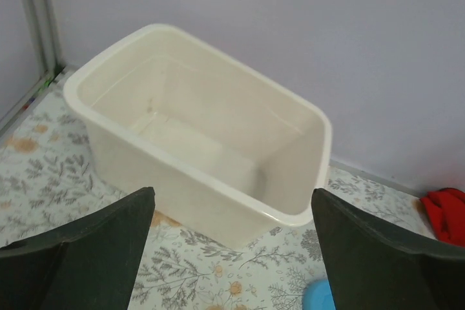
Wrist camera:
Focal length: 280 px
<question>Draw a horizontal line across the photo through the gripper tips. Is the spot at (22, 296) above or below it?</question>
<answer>Below</answer>
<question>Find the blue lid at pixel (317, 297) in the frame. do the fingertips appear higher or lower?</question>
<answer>Higher</answer>
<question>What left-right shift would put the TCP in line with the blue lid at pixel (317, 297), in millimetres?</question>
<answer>Right 129 millimetres</answer>
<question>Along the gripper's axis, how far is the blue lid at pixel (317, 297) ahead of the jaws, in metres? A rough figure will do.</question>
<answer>About 0.03 metres</answer>
